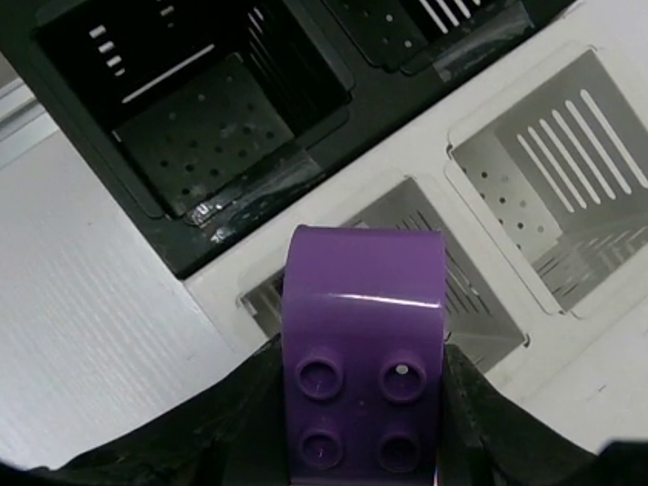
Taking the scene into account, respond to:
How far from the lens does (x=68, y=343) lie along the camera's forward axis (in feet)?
1.051

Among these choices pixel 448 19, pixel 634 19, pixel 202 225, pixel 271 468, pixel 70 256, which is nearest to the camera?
pixel 271 468

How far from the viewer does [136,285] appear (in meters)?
0.328

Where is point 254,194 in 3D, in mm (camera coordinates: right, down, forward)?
(-23, -16, 210)

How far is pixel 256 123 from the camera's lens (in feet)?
1.048

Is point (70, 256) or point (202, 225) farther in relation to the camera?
point (70, 256)

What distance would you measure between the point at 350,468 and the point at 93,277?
9.33 inches

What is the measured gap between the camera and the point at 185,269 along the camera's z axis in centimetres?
20.5

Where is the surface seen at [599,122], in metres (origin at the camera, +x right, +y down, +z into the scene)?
(0.117, -0.052, 0.249)

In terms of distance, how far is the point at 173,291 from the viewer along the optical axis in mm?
329

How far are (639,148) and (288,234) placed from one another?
0.147 metres

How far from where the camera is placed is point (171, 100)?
12.42 inches

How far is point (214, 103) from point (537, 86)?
165mm

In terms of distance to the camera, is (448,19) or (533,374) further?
(448,19)

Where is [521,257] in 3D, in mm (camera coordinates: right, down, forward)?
(72, 5, 215)

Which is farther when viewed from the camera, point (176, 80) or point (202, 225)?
point (176, 80)

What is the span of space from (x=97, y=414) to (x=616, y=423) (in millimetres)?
295

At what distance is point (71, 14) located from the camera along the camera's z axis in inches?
8.34

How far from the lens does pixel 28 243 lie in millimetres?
325

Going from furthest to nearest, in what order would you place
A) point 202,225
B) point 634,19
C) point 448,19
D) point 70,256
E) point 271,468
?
point 634,19 → point 70,256 → point 448,19 → point 202,225 → point 271,468

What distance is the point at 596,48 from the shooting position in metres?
0.230

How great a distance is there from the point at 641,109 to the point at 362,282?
0.169 metres

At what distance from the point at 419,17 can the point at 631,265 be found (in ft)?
0.596
